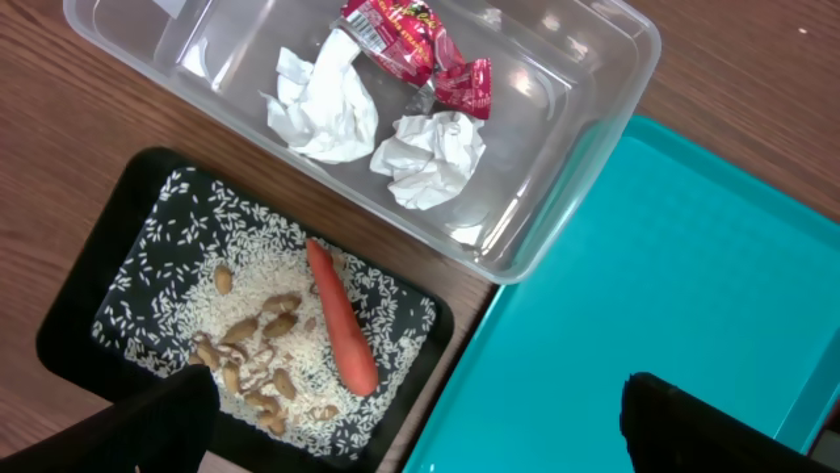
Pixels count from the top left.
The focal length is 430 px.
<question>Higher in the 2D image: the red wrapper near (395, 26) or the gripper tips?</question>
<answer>The red wrapper near (395, 26) is higher in the 2D image.</answer>
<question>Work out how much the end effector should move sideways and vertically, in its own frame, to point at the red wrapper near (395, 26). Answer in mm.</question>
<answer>To center the red wrapper near (395, 26) on the tool axis, the gripper moves 20 mm to the left and 74 mm up.</answer>
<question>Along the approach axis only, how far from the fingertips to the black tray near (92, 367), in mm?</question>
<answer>Something like 191 mm.</answer>
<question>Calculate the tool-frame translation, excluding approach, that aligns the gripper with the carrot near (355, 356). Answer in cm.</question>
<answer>Aligning the claw with the carrot near (355, 356) in the end effector's frame takes 5.1 cm to the left and 15.4 cm down.</answer>
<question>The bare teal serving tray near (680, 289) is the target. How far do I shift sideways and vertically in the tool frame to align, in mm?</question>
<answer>In gripper coordinates, pointing the fingers straight at the bare teal serving tray near (680, 289) calls for a shift of 225 mm to the right and 130 mm down.</answer>
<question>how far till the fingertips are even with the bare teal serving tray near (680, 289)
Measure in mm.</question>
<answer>The bare teal serving tray near (680, 289) is 240 mm ahead.</answer>
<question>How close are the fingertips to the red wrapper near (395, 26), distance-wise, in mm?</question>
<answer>Around 293 mm, I'd say.</answer>
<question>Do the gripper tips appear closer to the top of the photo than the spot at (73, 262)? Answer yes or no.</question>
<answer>No.</answer>
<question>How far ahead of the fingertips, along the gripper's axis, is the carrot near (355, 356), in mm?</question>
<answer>184 mm from the fingertips.</answer>
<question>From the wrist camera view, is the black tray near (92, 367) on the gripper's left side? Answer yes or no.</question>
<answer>yes</answer>
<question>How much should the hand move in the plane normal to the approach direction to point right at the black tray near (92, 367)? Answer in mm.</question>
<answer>The alignment correction needed for the black tray near (92, 367) in the gripper's frame is 268 mm to the left and 174 mm down.</answer>
